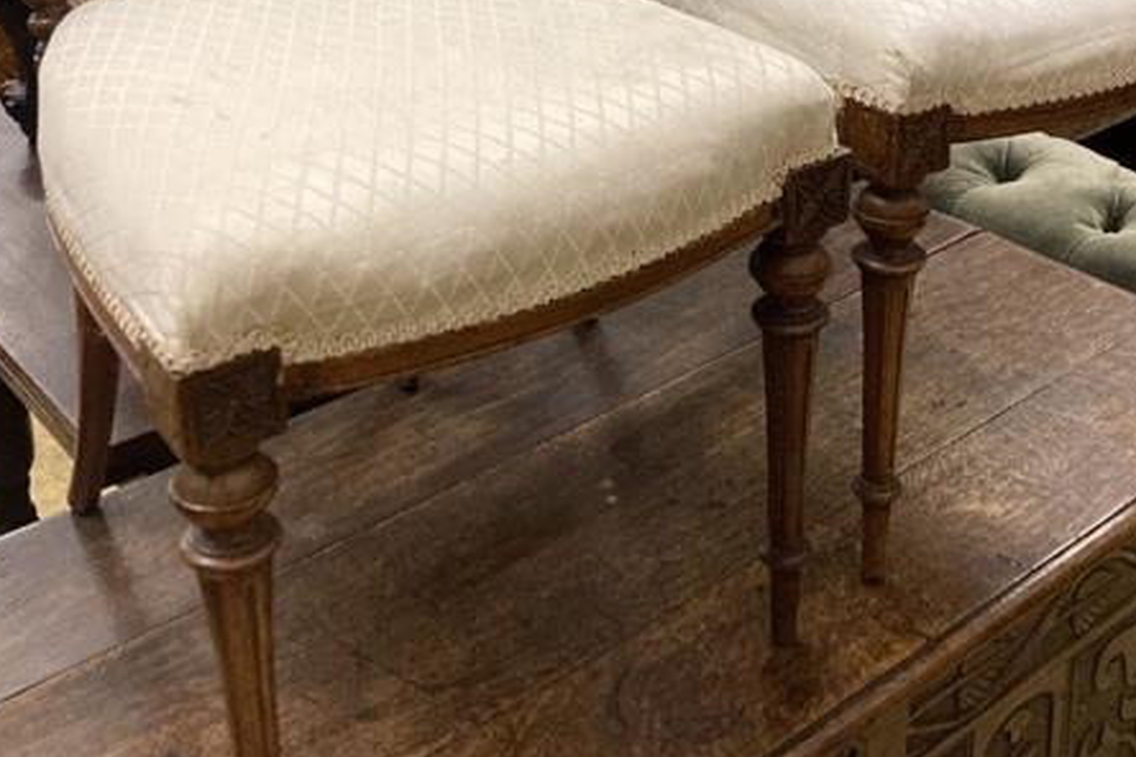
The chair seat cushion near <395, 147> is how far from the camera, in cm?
138.3 cm
